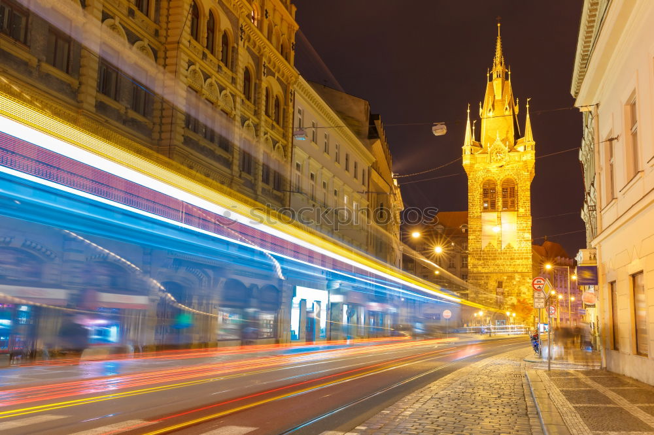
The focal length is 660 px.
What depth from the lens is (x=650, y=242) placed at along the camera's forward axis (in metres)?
14.5

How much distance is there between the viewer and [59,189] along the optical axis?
11.2 m

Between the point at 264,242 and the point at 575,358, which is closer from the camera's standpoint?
the point at 264,242

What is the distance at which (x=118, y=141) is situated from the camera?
13398 mm

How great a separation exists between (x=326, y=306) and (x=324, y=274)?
2465 mm

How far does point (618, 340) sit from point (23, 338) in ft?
51.4

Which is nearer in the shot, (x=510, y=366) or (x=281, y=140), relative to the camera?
(x=510, y=366)

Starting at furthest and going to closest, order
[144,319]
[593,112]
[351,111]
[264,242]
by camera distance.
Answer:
1. [351,111]
2. [593,112]
3. [264,242]
4. [144,319]

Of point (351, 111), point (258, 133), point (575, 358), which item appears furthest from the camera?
point (351, 111)

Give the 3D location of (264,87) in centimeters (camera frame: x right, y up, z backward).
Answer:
(-322, 672, -3375)

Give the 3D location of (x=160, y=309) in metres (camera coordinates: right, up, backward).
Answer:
(-3.94, -2.18, -15.52)

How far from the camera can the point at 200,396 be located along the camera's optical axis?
1199 cm

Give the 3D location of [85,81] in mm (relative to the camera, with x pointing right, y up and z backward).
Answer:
(-7356, 4131, -19953)

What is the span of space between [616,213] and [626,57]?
4.42 m

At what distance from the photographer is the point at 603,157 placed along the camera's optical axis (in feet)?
68.5

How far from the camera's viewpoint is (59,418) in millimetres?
9164

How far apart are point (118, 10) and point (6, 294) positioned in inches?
498

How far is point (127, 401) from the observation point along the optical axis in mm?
10992

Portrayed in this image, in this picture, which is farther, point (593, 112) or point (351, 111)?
point (351, 111)

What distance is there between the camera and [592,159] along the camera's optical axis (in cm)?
3525

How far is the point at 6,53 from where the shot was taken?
55.4ft

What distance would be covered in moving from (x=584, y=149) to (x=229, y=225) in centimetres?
2950

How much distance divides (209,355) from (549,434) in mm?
11184
